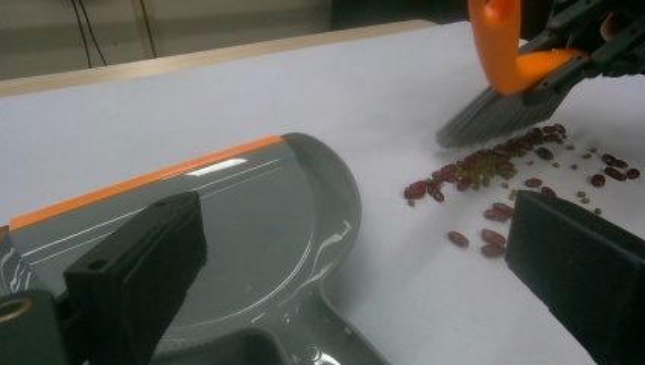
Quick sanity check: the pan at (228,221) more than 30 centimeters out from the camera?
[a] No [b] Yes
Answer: a
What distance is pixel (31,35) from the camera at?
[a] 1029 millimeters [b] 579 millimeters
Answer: a
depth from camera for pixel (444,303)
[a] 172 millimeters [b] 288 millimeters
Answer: a
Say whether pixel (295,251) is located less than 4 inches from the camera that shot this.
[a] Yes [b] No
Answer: b
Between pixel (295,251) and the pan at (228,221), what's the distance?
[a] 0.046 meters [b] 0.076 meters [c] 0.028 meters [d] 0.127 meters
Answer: a
